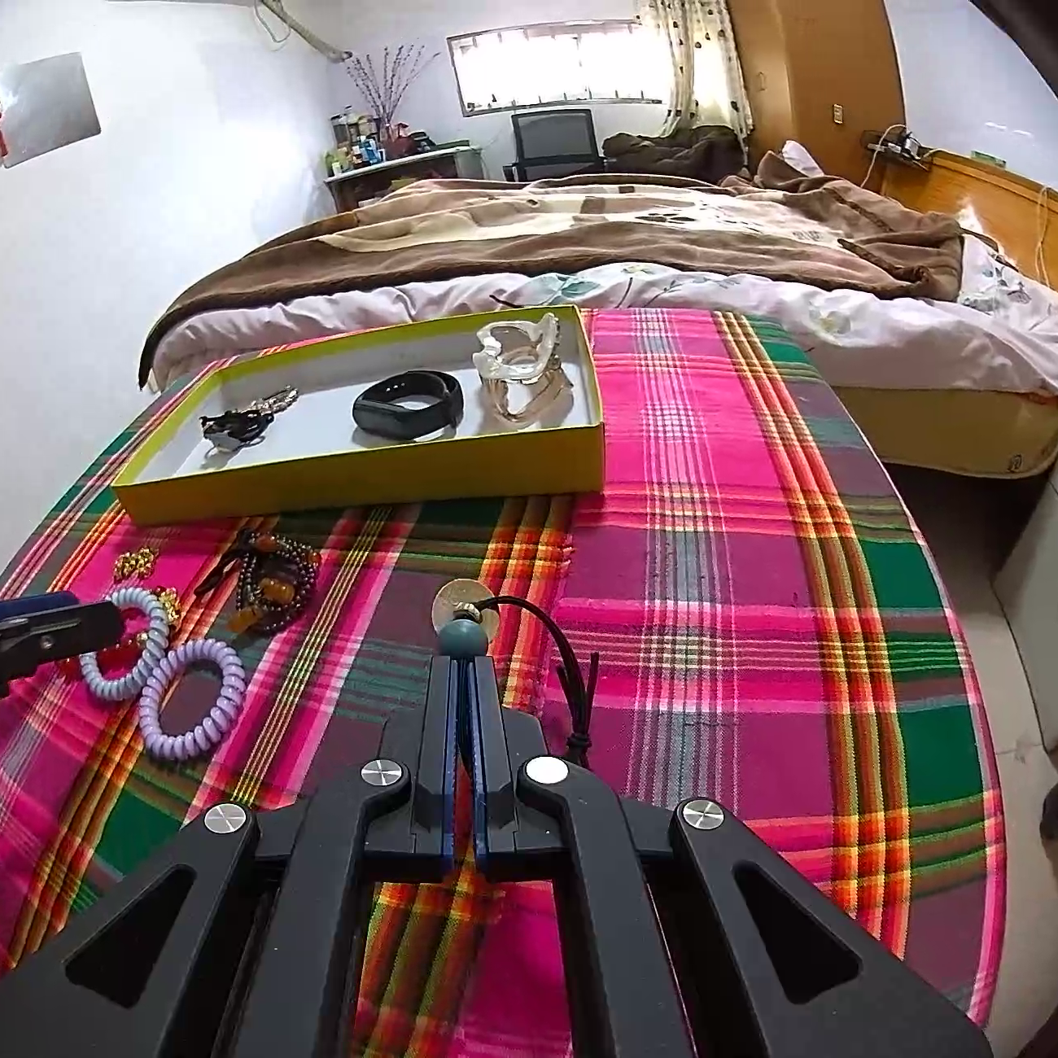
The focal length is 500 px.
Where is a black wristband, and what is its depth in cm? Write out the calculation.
Location: (376, 409)
Endpoints: (354, 420), (461, 391)
Size in pixels = √((461 - 354)² + (420 - 391)²) = 111 px
Actual size ≈ 6.2 cm
Depth = focal length · actual size / size in pixels = 500 · 6.2 / 111 = 27.9 cm
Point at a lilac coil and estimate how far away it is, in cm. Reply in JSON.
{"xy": [168, 747], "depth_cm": 15.1}
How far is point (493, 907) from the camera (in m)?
0.11
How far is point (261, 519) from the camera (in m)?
0.25
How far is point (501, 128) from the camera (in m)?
2.02
